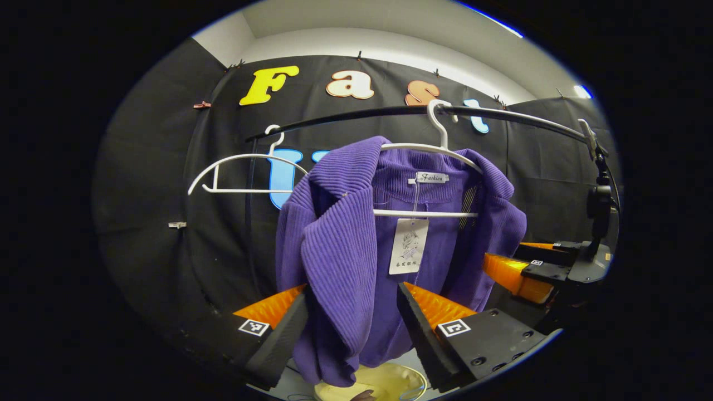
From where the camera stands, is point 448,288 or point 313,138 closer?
Point 448,288 is closer to the camera.
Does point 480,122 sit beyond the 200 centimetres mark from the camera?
no
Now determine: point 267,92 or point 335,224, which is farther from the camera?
That's point 267,92.
